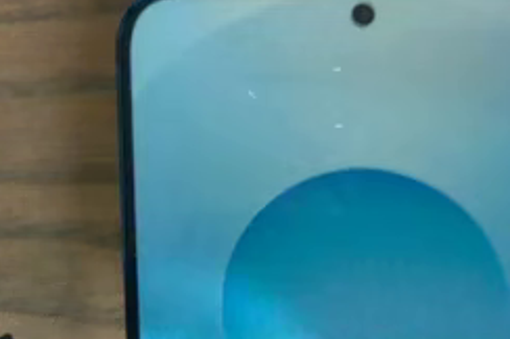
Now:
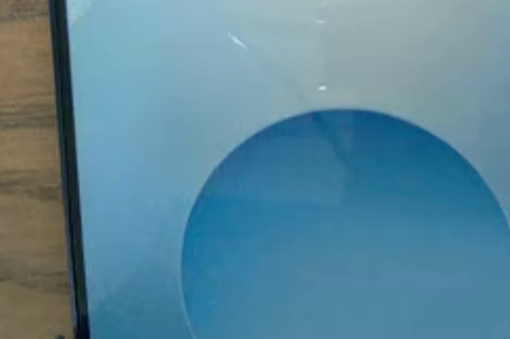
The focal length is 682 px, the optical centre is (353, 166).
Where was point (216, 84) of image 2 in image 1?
[252, 151]
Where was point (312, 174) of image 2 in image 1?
[332, 228]
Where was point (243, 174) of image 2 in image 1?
[273, 228]
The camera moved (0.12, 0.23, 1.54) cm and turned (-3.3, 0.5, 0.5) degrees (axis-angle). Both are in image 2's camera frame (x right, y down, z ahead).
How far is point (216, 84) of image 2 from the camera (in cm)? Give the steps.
In image 1: (252, 151)
Lens distortion: small
Without the rotation = (252, 151) rotated by (3.3, -0.5, -0.5) degrees = (245, 112)
Disparity in x = 245 - 216 = 29 px
Pixels from centre = 245 - 353 = -108 px
Depth = (focal length * move right - pixels from centre * move ahead) / disparity = (682 * 0.12 - (-108) * 1.54) / 29 = (81.84 - (-166.32)) / 29 = 248.16 / 29 = 8.6 cm
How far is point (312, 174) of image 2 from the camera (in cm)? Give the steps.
In image 1: (332, 228)
Lens distortion: small
Without the rotation = (332, 228) rotated by (3.3, -0.5, -0.5) degrees = (326, 189)
Disparity in y = 189 - 174 = 15 px
Pixels from centre = 189 - 166 = 23 px
Depth = (focal length * move down - pixels from centre * move ahead) / disparity = (682 * 0.23 - 23 * 1.54) / 15 = (156.86 - 35.42) / 15 = 121.44 / 15 = 8.1 cm
